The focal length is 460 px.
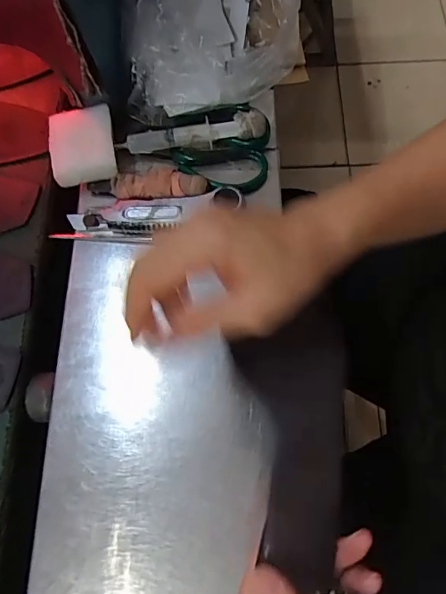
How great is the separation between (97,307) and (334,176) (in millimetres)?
1102

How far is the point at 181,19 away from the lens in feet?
1.359

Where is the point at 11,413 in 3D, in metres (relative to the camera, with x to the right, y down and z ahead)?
(-0.178, 0.096, 0.420)

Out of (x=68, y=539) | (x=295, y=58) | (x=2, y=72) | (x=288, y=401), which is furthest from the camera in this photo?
(x=2, y=72)

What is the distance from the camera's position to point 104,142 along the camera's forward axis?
428mm

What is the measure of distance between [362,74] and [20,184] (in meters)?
1.377

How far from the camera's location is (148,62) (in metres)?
0.411

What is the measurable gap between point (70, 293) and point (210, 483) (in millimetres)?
203

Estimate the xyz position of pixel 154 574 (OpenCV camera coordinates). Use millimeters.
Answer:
(-47, 197, 357)

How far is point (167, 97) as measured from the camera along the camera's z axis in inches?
16.91

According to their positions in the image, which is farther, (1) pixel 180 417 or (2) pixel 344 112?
(2) pixel 344 112

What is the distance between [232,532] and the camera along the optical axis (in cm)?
35.7

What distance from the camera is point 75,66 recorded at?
37.4 centimetres

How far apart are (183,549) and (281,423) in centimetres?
14.5

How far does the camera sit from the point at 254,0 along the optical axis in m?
0.481

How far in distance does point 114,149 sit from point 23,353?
0.203 m

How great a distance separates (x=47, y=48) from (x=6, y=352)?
26.3 centimetres

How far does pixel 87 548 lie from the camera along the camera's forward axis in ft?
1.209

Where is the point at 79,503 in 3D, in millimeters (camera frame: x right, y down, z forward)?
(-107, 154, 376)

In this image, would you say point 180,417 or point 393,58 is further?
point 393,58

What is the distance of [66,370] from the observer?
408 millimetres

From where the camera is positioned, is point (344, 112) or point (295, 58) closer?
point (295, 58)

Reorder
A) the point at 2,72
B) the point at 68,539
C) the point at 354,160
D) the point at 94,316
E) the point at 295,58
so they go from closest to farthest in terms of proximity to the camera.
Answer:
the point at 68,539 < the point at 94,316 < the point at 295,58 < the point at 2,72 < the point at 354,160
